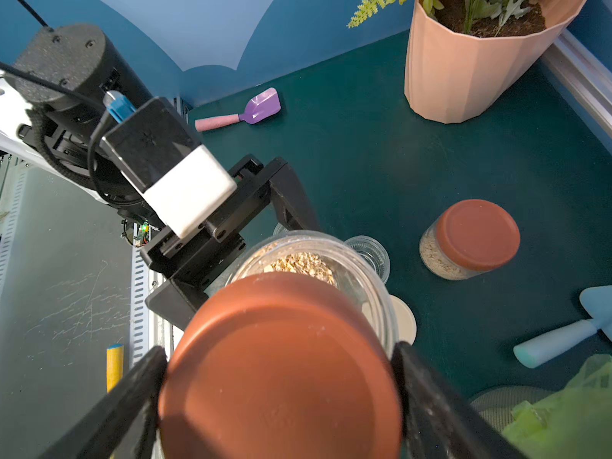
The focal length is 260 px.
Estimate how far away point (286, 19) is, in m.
0.552
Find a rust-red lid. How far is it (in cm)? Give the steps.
Location: (279, 384)
Edge pixels: (168, 365), (390, 365)
Span in the image = 390 - 168 = 222 px
Real span ≈ 6.8 cm
Distance from the camera = focal length × real span / span in the image = 260 × 6.8 / 222 = 8.0 cm
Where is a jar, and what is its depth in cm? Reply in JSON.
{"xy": [284, 243], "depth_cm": 13.6}
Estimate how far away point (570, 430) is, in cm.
18.7
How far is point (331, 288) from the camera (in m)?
0.086
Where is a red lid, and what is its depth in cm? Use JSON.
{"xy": [478, 236], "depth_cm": 31.3}
